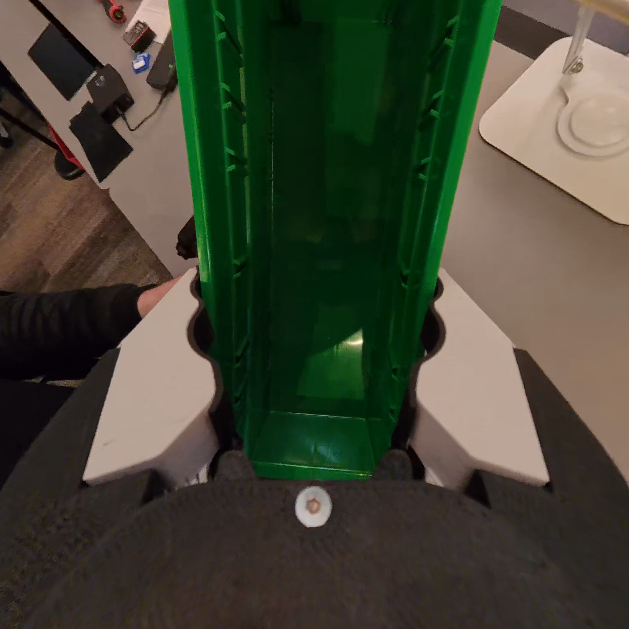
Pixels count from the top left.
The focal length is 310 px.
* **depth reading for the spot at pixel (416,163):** 129 mm
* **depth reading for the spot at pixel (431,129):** 115 mm
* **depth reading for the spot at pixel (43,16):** 724 mm
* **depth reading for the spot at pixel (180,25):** 89 mm
